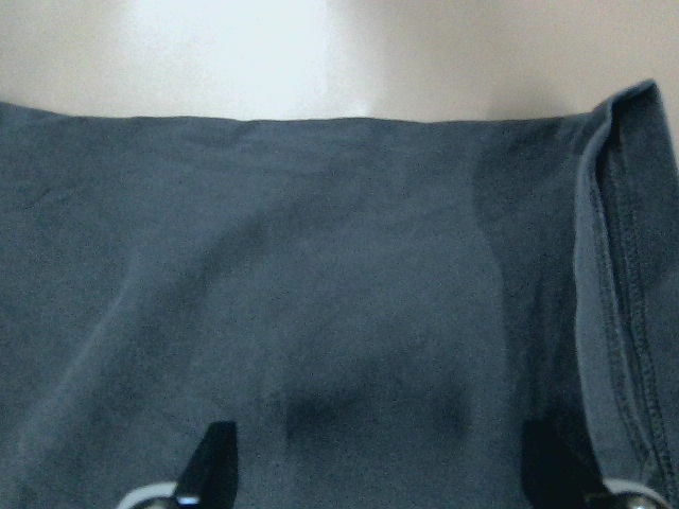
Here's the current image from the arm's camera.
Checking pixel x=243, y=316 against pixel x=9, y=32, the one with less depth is pixel x=243, y=316.
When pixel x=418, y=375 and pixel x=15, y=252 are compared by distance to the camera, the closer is pixel x=418, y=375.
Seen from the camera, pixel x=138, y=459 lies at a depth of 18.7 cm.
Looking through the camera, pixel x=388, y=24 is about 26.9 cm away.
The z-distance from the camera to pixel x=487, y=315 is 19.5 cm.
